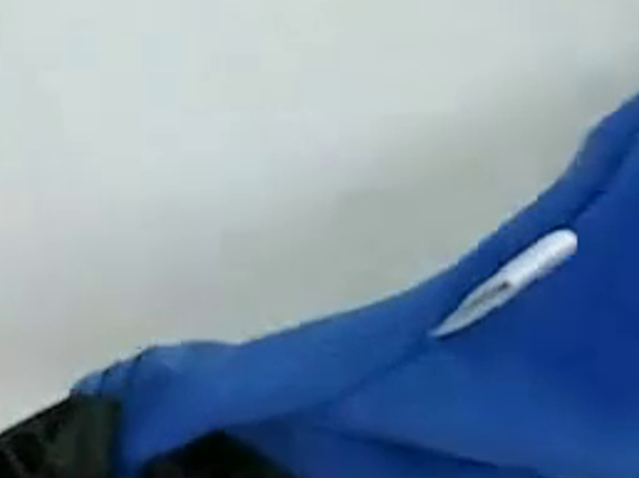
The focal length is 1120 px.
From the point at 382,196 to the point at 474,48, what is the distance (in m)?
0.038

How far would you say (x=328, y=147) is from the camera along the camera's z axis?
25.9 centimetres

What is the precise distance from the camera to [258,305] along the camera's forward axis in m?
0.255

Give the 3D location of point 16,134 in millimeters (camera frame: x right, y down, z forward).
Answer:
(-77, -27, 277)

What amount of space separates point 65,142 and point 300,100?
0.060m

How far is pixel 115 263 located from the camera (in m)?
0.266

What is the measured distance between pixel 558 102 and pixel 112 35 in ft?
0.353

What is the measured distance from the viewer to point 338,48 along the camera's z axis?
26.2 centimetres

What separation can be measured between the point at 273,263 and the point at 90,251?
0.047 m

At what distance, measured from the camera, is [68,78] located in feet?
0.907

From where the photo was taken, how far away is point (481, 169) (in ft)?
0.819

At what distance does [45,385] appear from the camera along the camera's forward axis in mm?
264

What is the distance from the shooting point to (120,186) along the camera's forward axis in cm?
26.9

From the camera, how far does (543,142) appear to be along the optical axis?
24.8 centimetres

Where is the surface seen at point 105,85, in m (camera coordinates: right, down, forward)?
(-0.053, -0.038, 0.274)

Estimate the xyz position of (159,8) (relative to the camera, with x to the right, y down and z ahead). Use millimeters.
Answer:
(-39, -57, 274)

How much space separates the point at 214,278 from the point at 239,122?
0.123 ft
